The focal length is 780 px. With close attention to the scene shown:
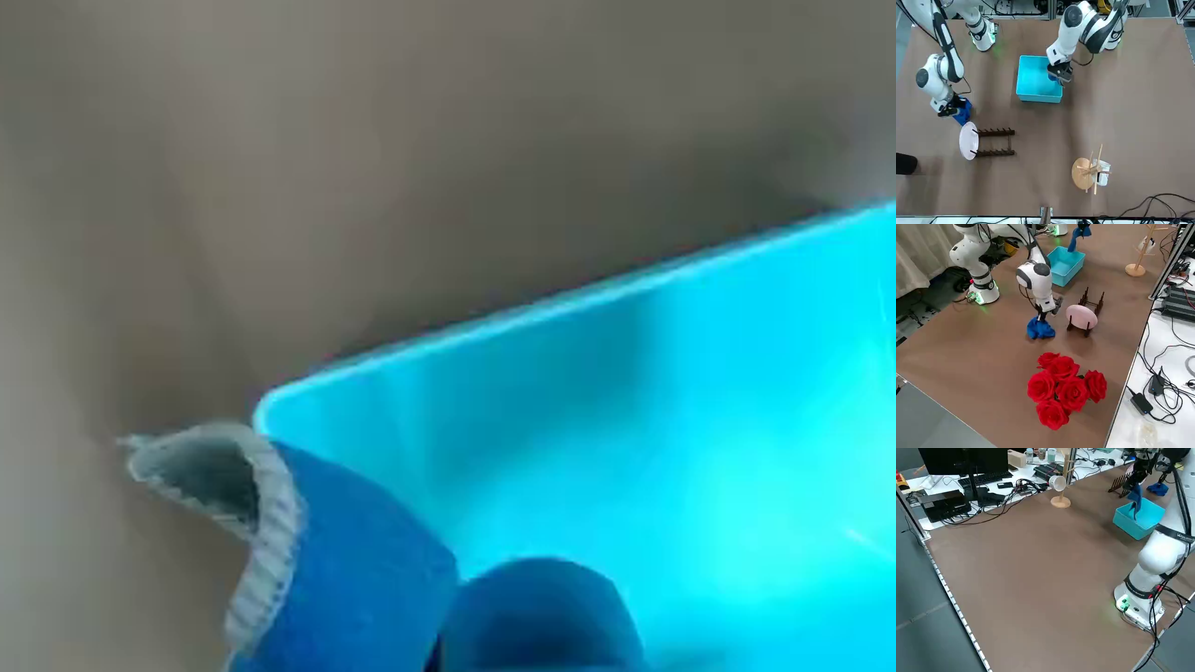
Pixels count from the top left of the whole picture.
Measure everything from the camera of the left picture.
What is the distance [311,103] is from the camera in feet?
1.22

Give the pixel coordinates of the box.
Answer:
(759,485)

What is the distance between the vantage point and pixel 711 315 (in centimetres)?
39.6

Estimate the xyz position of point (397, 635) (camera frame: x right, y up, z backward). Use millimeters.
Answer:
(-7, -44, -111)

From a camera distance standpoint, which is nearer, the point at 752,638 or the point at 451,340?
the point at 451,340

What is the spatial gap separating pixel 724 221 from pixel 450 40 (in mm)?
161

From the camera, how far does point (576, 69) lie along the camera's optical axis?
38.2 cm

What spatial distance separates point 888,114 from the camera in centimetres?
39.9

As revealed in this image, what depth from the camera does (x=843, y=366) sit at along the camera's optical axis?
40.6 centimetres

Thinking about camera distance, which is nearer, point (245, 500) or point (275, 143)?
point (245, 500)

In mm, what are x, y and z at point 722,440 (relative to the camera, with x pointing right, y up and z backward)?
(143, -55, -403)

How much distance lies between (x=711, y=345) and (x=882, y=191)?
117 millimetres

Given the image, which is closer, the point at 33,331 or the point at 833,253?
the point at 33,331

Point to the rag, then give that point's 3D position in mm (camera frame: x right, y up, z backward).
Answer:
(340, 606), at (-15, -38, -106)

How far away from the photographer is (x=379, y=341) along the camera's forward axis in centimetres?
38.4

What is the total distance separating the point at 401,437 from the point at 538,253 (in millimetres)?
113

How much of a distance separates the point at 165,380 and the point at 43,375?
0.189 feet

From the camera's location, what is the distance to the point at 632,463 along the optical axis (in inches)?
15.73

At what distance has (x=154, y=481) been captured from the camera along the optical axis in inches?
5.97
